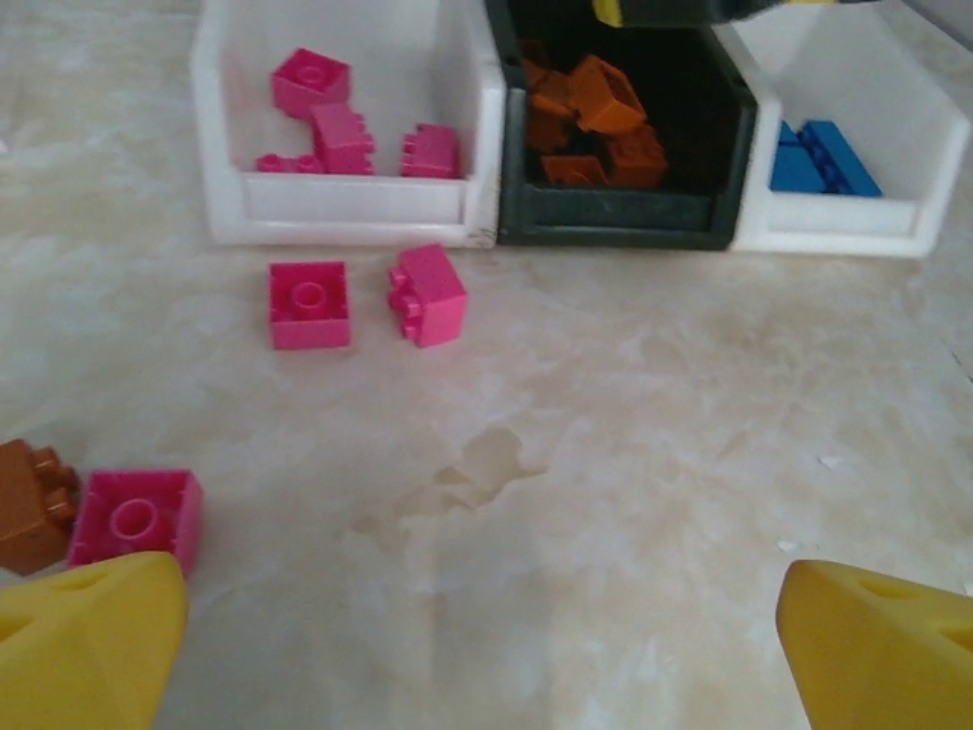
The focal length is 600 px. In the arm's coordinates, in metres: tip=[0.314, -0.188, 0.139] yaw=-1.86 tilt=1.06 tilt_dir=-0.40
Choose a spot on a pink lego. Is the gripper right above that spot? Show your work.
Pink lego: at (427, 297)
Going straight down, the gripper lands at: (404, 684)
Error right in the image: about -0.004 m
Error up in the image: about 0.136 m
Image right, in the arm's axes = (cos(yaw), sin(yaw)) = (cos(-1.86), sin(-1.86)) = (-0.285, -0.958)
Image up, in the arm's axes = (-sin(yaw), cos(yaw)) = (0.958, -0.285)
Move = error right * image right + error up * image up = -0.004 * (-0.285, -0.958) + 0.136 * (0.958, -0.285) = (0.131, -0.035) m
Goal = tip + move = (0.314, -0.188) + (0.131, -0.035) = (0.445, -0.223) m
Length of the move = sqrt(0.131^2 + (-0.035)^2) = 0.136 m
Lined up (within 0.02 m)? 0.136 >= 0.02, so no
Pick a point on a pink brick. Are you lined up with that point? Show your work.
Pink brick: at (309, 292)
Going straight down, the gripper lands at: (404, 684)
Error right in the image: about -0.053 m
Error up in the image: about 0.142 m
Image right, in the arm's axes = (cos(yaw), sin(yaw)) = (cos(-1.86), sin(-1.86)) = (-0.285, -0.958)
Image up, in the arm's axes = (-sin(yaw), cos(yaw)) = (0.958, -0.285)
Move = error right * image right + error up * image up = -0.053 * (-0.285, -0.958) + 0.142 * (0.958, -0.285) = (0.151, 0.010) m
Goal = tip + move = (0.314, -0.188) + (0.151, 0.010) = (0.465, -0.178) m
Length of the move = sqrt(0.151^2 + 0.010^2) = 0.151 m
Lined up (within 0.02 m)? 0.151 >= 0.02, so no
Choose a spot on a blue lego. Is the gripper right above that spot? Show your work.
Blue lego: at (839, 166)
Going straight down, the gripper lands at: (404, 684)
Error right in the image: about 0.223 m
Error up in the image: about 0.261 m
Image right, in the arm's axes = (cos(yaw), sin(yaw)) = (cos(-1.86), sin(-1.86)) = (-0.285, -0.958)
Image up, in the arm's axes = (-sin(yaw), cos(yaw)) = (0.958, -0.285)
Move = error right * image right + error up * image up = 0.223 * (-0.285, -0.958) + 0.261 * (0.958, -0.285) = (0.186, -0.288) m
Goal = tip + move = (0.314, -0.188) + (0.186, -0.288) = (0.500, -0.476) m
Length of the move = sqrt(0.186^2 + (-0.288)^2) = 0.343 m
Lined up (within 0.02 m)? 0.343 >= 0.02, so no
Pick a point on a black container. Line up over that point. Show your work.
Black container: at (697, 99)
Going straight down, the gripper lands at: (404, 684)
Error right in the image: about 0.123 m
Error up in the image: about 0.262 m
Image right, in the arm's axes = (cos(yaw), sin(yaw)) = (cos(-1.86), sin(-1.86)) = (-0.285, -0.958)
Image up, in the arm's axes = (-sin(yaw), cos(yaw)) = (0.958, -0.285)
Move = error right * image right + error up * image up = 0.123 * (-0.285, -0.958) + 0.262 * (0.958, -0.285) = (0.216, -0.193) m
Goal = tip + move = (0.314, -0.188) + (0.216, -0.193) = (0.530, -0.381) m
Length of the move = sqrt(0.216^2 + (-0.193)^2) = 0.290 m
Lined up before the move (within 0.02 m)? 0.290 >= 0.02, so no
